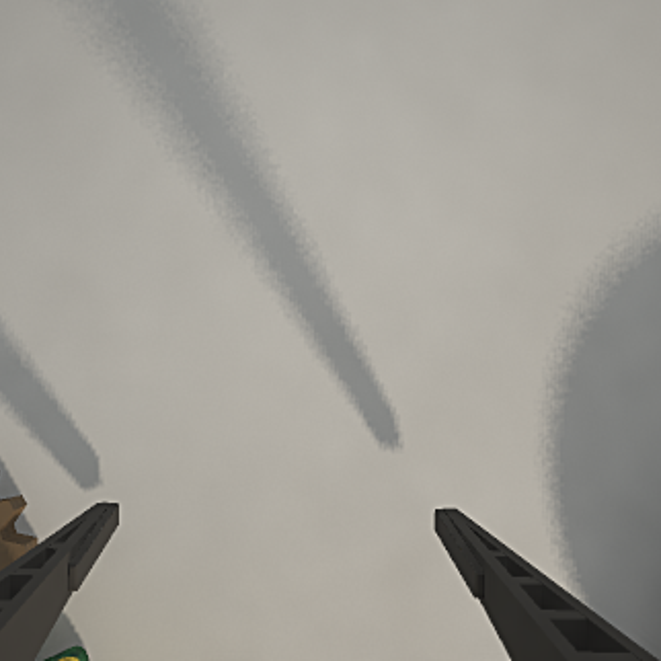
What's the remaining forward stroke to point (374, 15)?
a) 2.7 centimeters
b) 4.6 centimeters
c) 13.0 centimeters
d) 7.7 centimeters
b)
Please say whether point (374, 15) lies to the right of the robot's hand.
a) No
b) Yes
b)
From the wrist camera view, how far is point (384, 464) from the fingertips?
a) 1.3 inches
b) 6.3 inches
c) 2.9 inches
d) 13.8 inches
a)
